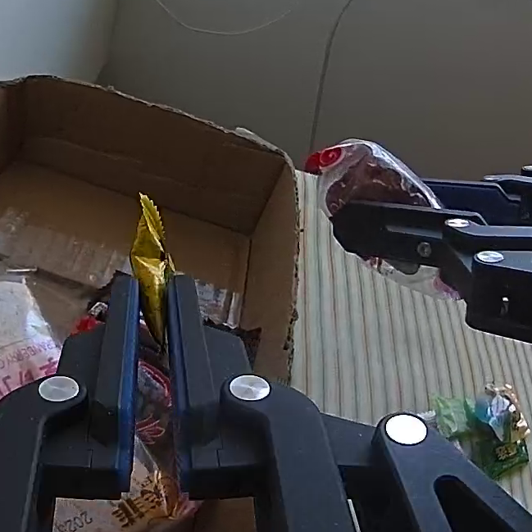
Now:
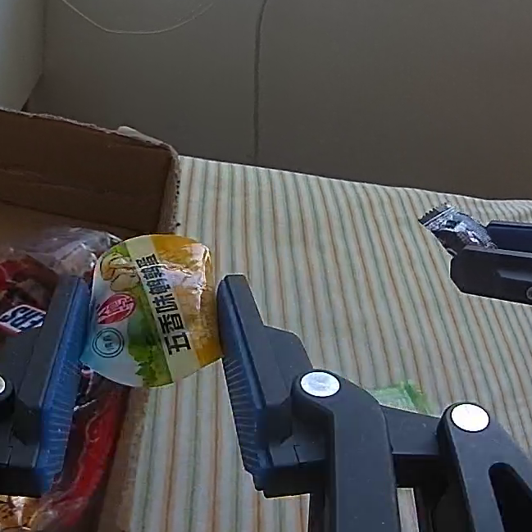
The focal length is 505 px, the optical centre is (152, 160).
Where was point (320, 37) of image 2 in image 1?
[386, 61]
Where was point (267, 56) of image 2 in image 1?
[334, 72]
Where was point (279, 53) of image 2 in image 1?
[346, 71]
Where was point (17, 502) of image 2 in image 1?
[158, 492]
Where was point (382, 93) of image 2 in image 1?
[437, 123]
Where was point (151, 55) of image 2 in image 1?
[221, 56]
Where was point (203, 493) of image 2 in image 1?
hidden
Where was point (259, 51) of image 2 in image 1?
[327, 66]
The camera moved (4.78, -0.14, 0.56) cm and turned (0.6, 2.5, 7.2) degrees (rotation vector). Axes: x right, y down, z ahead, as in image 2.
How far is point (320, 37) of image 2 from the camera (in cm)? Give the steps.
Match in image 1: (386, 61)
Lens distortion: too large to triangulate
Depth by eye ~ 62.6 cm
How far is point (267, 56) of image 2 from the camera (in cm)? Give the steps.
Match in image 1: (334, 72)
Lens distortion: too large to triangulate
Depth by eye ~ 64.9 cm
